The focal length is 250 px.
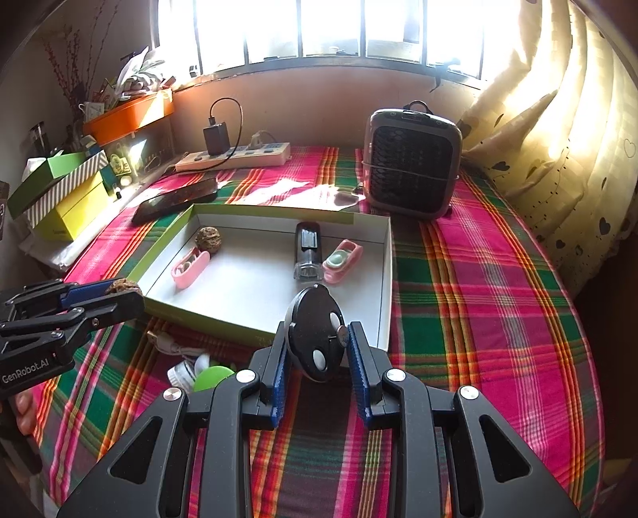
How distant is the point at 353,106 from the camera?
46.0cm

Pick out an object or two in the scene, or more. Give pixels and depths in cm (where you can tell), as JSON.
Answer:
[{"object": "USB cable", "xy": [163, 341]}, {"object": "black oval key fob", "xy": [315, 333], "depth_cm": 10.1}, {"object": "small heater", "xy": [412, 159], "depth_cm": 24.4}]

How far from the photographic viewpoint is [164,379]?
159 mm

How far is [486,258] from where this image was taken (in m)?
0.242

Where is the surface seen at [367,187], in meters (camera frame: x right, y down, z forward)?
(0.063, -0.100, 0.292)

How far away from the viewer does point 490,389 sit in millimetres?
141

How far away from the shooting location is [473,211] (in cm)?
31.9

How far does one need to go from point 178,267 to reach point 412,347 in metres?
0.230

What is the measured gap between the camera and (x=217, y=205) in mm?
271

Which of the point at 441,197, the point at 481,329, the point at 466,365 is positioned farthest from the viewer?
the point at 441,197

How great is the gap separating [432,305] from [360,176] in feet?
0.885

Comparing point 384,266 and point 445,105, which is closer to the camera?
point 384,266

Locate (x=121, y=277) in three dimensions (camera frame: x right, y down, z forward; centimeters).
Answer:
(-25.2, 1.2, 24.4)

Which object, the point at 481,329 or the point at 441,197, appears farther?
the point at 441,197

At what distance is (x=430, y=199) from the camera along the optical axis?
0.863 ft

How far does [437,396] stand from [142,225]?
0.426 metres

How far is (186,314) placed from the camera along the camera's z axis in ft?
0.549

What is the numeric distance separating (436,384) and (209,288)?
0.717ft
